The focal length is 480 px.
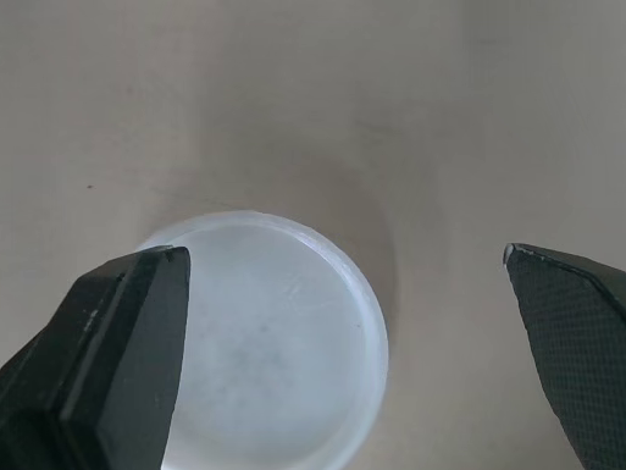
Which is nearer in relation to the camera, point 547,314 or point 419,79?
point 547,314

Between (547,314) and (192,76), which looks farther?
(192,76)

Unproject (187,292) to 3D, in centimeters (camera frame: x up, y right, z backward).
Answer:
(-1.0, -2.3, -8.8)

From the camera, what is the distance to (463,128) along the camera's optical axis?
12.0 cm

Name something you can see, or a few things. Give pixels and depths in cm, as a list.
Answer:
- round white plastic lid [266,348]: 10.8 cm

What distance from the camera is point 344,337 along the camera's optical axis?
0.11 metres

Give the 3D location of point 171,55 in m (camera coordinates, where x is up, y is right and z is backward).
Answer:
(0.043, -0.034, -0.112)

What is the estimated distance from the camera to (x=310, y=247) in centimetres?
11.1

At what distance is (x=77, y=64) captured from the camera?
0.357 ft

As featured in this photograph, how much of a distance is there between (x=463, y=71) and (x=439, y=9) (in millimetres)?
17

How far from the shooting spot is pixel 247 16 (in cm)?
11.4

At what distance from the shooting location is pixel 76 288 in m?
0.07

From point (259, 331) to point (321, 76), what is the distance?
6.2 centimetres

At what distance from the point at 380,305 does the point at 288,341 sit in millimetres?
23

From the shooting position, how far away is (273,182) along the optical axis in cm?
11.3

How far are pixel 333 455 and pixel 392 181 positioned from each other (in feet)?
0.21

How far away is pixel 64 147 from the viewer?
0.11m
